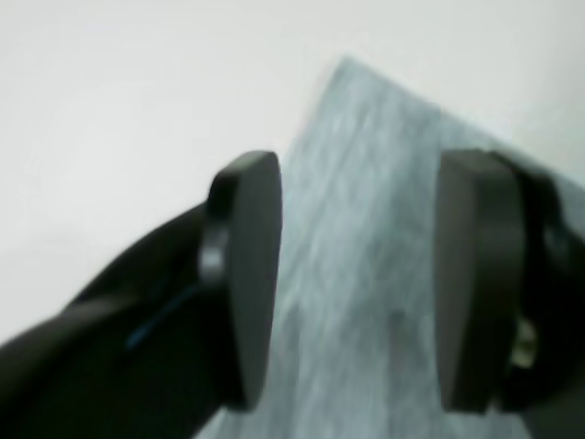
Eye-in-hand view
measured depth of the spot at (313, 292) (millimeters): 214
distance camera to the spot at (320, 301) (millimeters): 214
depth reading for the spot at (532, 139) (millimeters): 227
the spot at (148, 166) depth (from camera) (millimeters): 217
